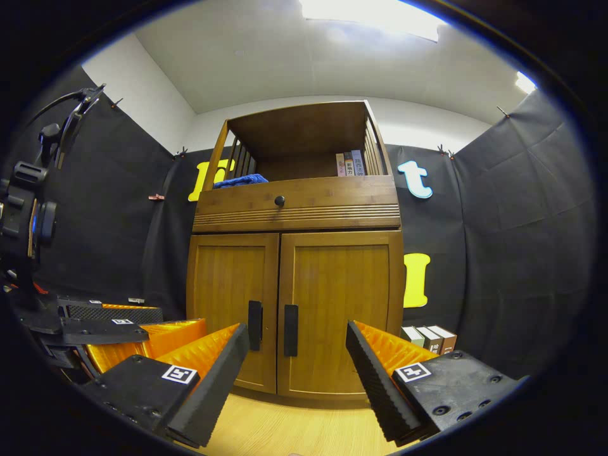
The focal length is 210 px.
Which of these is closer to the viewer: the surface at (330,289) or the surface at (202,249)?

surface at (330,289)

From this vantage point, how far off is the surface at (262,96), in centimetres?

163.1

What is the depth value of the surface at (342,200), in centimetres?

46.3

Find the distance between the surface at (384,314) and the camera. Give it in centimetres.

37.0

